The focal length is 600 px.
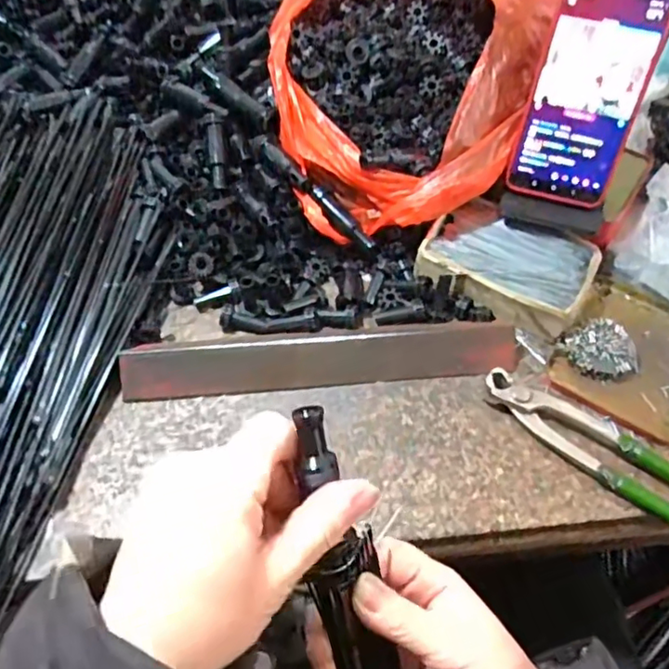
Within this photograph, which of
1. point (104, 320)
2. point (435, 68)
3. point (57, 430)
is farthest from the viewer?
point (435, 68)

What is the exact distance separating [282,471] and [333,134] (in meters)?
0.304

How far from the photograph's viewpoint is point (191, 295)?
0.482 meters

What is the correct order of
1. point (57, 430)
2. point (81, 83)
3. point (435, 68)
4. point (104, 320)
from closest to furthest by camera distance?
point (57, 430) → point (104, 320) → point (435, 68) → point (81, 83)

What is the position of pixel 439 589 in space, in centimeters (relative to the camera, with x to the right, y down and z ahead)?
(5.0, 12.2, 28.7)

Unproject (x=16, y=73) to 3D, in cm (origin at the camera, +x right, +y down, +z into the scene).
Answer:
(-31.5, -25.9, 58.7)

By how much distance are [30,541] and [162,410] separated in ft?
0.373

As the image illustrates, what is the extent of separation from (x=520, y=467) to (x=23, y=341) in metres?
0.346

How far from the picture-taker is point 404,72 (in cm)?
48.9

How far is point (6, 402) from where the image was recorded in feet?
1.242

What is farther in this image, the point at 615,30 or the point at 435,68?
the point at 435,68

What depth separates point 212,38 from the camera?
1.827 feet

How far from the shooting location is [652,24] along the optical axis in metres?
0.418

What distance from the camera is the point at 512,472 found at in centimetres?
40.5

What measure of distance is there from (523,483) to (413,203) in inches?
8.69

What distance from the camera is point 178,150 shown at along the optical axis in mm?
517

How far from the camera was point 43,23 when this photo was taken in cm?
60.3

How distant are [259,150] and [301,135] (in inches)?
1.86

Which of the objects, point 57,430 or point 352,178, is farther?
point 352,178

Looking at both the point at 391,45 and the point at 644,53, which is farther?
the point at 391,45

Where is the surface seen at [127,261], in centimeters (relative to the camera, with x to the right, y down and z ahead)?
(-15.6, -5.5, 44.9)

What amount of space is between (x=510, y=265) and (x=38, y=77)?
492 mm

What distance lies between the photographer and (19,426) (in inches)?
14.82
